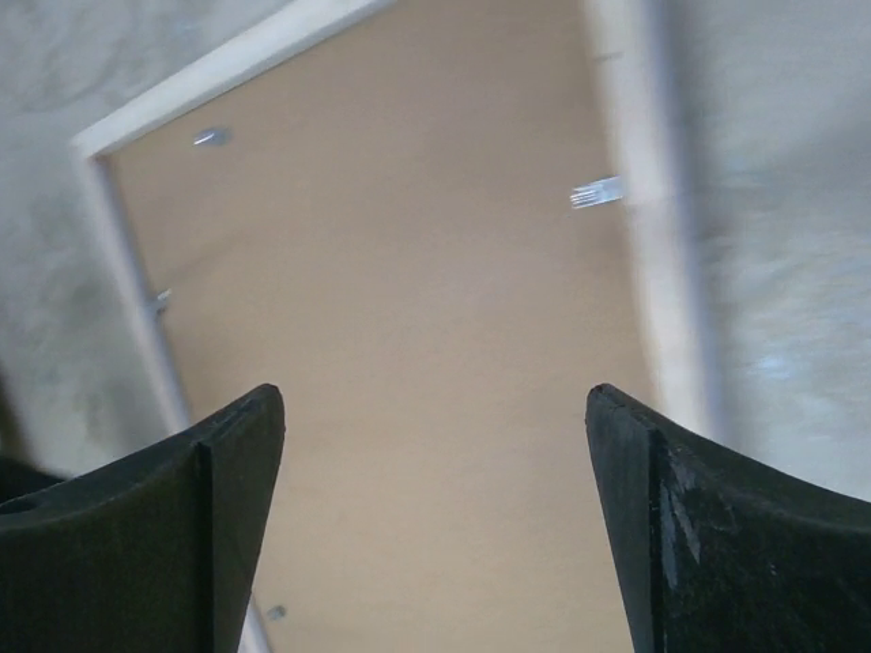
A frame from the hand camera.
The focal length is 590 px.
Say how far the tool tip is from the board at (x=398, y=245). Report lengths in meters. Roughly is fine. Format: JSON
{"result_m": 0.14}
